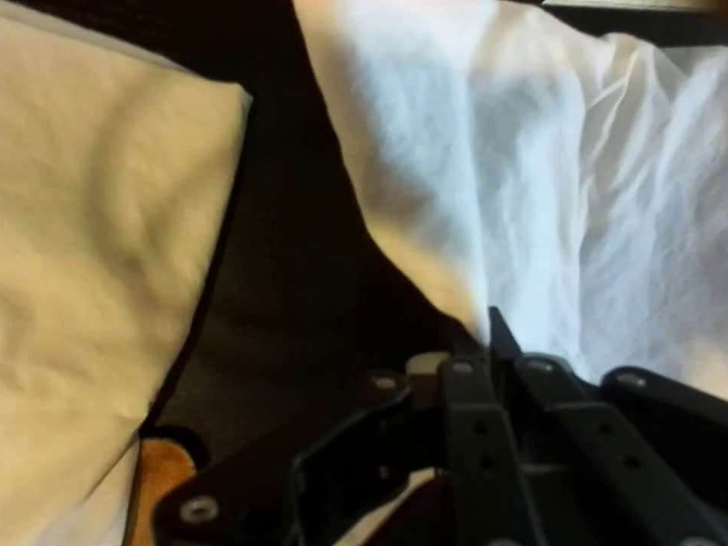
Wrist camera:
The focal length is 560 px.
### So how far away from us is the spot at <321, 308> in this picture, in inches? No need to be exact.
That's 11 in.

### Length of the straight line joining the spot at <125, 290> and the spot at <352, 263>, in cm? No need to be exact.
roughly 10 cm

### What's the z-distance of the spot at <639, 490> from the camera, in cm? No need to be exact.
About 8 cm.

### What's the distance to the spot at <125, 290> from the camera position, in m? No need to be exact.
Somewhere near 0.24 m.

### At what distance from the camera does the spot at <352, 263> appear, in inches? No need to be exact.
11 in, roughly.

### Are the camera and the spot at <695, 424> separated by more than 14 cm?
no

